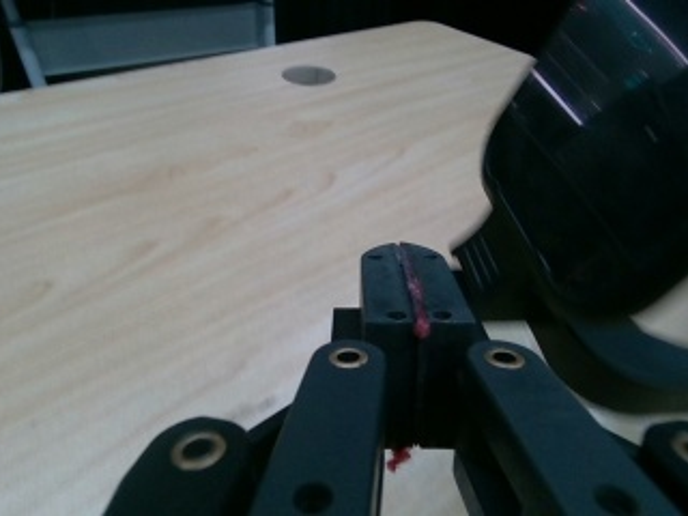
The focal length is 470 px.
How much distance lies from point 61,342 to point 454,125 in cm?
30.4

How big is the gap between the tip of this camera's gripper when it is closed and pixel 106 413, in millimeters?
124

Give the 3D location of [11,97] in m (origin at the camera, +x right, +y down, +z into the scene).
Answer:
(-0.255, -0.123, 0.360)

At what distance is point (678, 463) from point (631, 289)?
37 mm

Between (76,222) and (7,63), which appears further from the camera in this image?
(7,63)

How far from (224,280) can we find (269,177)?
0.310 ft

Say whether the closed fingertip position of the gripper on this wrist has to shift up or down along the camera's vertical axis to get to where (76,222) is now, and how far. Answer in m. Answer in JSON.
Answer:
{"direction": "up", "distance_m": 0.027}

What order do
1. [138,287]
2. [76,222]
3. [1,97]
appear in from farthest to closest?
[1,97]
[76,222]
[138,287]

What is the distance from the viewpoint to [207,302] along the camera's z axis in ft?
0.702

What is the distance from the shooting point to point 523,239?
90mm

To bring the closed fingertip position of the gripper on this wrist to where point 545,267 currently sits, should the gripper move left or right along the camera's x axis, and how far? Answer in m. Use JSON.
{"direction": "right", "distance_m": 0.025}

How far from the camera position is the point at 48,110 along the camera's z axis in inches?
13.69

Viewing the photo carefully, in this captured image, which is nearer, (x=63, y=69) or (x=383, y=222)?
(x=383, y=222)

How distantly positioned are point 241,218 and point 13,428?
0.141m

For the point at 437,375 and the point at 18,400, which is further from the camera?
the point at 18,400

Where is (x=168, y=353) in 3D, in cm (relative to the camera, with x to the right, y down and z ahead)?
(-7.1, 3.9, 19.1)

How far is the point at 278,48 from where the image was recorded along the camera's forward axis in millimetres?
485

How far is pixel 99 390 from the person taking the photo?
0.583 ft

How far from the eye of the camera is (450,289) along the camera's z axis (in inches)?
3.63

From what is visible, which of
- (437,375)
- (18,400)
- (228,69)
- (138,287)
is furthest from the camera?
(228,69)

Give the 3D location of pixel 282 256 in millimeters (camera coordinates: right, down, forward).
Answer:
(-31, -1, 240)

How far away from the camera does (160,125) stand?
339mm

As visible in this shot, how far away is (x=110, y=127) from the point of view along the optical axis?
33.3cm

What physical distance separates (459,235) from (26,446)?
0.215 m

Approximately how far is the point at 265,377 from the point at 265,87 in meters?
0.296

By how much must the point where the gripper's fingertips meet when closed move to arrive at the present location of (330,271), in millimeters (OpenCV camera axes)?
(-19, -1, 120)

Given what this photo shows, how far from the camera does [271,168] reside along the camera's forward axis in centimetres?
30.3
